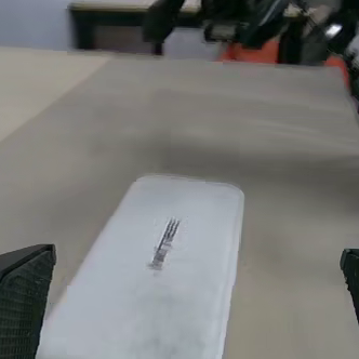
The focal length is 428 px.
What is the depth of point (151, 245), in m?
0.257
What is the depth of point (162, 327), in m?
0.201
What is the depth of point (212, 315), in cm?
20.8
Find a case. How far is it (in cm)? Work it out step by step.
Position in the image: (144, 298)
Endpoints: (69, 286), (230, 313)
Apparent size = √((230 − 69)² + (313 − 286)²) = 163 px
Physical size ≈ 8.5 cm
Distance from the camera = focal length × physical size ÷ apparent size = 428 × 8.5 ÷ 163 = 22.3 cm
